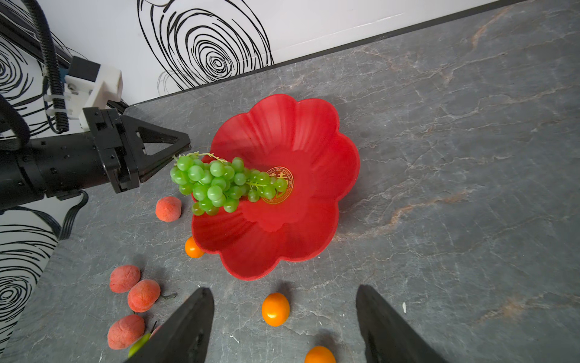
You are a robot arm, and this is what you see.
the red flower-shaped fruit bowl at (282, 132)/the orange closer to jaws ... the orange
